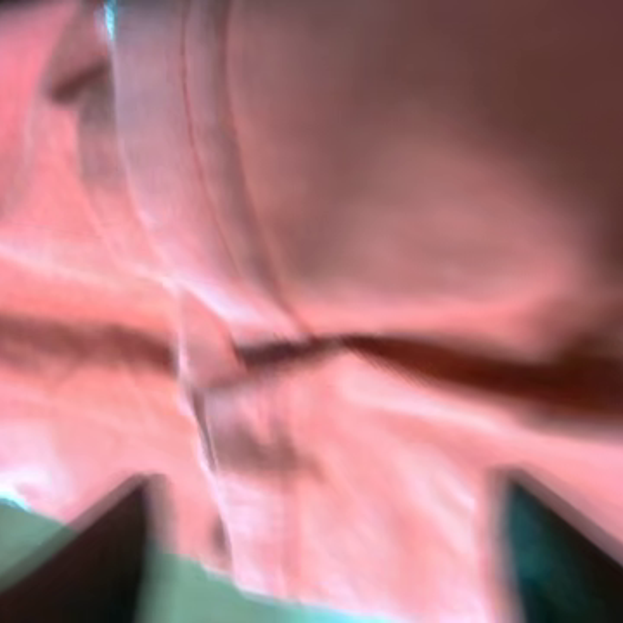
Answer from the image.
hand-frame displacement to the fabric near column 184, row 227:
Left by 0.03 meters, up by 0.04 meters and forward by 0.05 meters.
